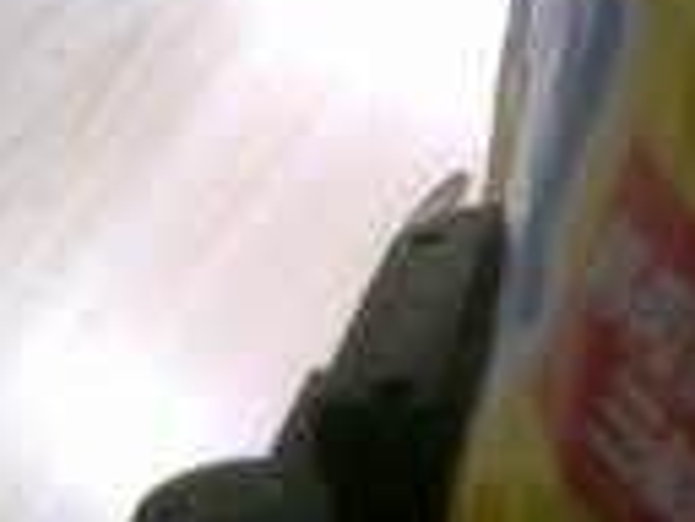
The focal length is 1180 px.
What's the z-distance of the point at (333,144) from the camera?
0.333 metres.
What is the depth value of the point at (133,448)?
0.365 metres.
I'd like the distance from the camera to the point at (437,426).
0.088 metres.
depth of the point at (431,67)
0.342 metres.
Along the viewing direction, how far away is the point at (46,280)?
0.279 metres.
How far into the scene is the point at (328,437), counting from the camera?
0.090 metres.
